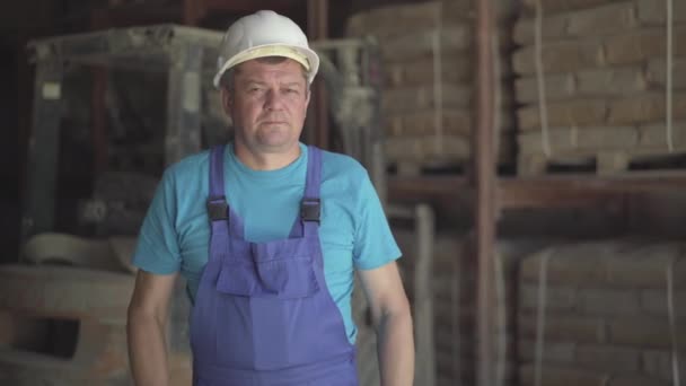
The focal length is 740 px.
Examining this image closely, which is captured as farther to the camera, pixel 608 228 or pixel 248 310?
pixel 608 228

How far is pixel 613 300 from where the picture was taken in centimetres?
459

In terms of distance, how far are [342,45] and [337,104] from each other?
0.40 m

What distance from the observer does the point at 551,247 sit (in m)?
5.05

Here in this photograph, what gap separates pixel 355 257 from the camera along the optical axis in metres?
2.32

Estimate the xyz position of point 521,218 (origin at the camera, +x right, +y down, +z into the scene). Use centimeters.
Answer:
(156, 22, 643)

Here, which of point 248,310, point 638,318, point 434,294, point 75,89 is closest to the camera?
point 248,310

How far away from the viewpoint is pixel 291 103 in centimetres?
228

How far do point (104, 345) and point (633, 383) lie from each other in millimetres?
3082

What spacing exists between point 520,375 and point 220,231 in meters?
3.43

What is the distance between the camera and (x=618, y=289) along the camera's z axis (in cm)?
458

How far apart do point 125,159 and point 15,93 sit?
4891 millimetres

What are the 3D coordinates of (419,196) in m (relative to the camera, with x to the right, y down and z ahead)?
(0.74, 0.04, 7.11)

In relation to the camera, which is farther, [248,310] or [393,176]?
[393,176]

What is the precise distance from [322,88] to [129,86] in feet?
7.84

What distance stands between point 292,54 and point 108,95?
546 centimetres

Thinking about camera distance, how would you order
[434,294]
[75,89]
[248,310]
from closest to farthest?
[248,310] < [434,294] < [75,89]

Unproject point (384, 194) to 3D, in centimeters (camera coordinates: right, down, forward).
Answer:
(29, 1, 511)

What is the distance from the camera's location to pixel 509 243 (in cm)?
548

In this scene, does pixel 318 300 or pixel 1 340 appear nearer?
pixel 318 300

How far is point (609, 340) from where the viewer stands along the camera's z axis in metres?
4.61

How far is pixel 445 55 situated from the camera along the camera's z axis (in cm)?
528

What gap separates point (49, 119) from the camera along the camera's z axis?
424 centimetres
